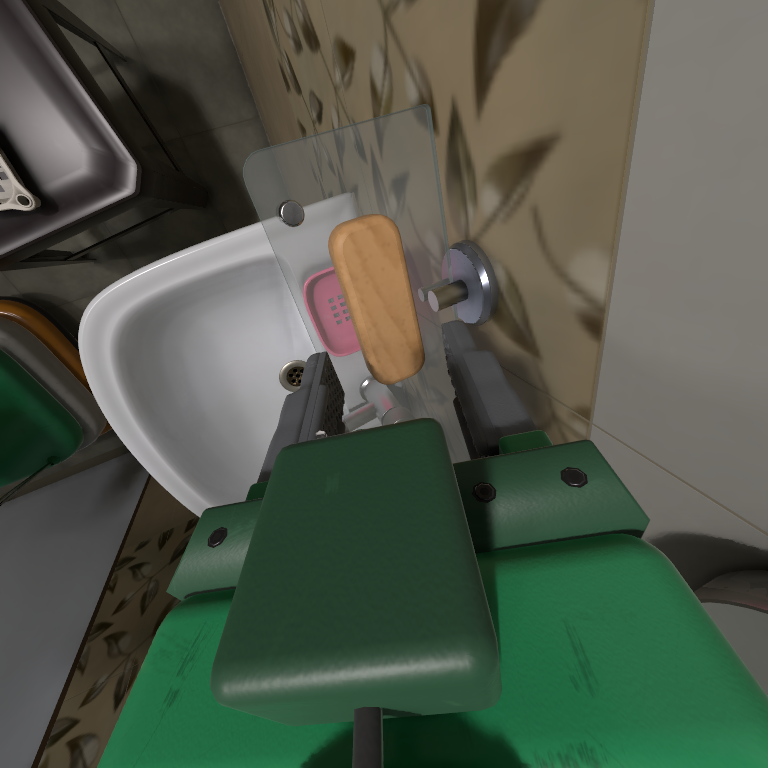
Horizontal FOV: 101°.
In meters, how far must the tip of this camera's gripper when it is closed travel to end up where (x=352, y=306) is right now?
0.037

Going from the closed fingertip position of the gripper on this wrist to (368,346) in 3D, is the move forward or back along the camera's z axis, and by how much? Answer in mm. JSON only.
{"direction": "forward", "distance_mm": 23}

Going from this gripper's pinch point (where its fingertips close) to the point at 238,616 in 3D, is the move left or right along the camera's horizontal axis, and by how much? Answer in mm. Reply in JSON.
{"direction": "left", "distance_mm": 20}

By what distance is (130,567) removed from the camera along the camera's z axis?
729 mm

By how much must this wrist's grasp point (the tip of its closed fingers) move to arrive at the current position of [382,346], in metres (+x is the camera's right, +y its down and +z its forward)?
(-0.004, -0.010, 0.026)

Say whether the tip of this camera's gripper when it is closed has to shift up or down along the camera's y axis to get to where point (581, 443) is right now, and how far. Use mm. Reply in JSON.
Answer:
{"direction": "down", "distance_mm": 24}

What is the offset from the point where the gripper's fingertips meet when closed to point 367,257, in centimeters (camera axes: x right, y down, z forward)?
(-1.1, -5.2, 0.0)

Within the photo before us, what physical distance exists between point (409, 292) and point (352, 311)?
0.109 feet

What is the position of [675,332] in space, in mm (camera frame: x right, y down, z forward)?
(102, -18, 111)

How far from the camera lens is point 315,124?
1.391ft

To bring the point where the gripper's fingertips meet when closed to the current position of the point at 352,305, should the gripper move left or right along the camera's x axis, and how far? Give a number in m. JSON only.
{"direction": "left", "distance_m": 0.019}

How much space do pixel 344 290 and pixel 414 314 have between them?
42mm

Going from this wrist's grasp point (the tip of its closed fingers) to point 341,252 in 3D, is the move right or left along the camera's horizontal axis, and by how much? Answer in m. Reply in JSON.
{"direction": "left", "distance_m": 0.023}

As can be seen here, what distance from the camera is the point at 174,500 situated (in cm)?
87.6

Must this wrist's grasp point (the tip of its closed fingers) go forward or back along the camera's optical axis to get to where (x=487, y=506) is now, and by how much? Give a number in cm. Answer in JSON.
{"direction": "back", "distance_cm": 9.5}

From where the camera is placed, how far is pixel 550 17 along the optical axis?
109 mm

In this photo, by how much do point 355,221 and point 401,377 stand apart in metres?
0.091

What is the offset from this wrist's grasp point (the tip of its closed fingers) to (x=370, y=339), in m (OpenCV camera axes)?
(-0.010, -0.014, 0.021)

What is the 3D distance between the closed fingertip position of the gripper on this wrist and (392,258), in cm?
5.3

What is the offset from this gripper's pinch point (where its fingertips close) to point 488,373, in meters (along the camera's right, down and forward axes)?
(0.033, 0.008, -0.049)
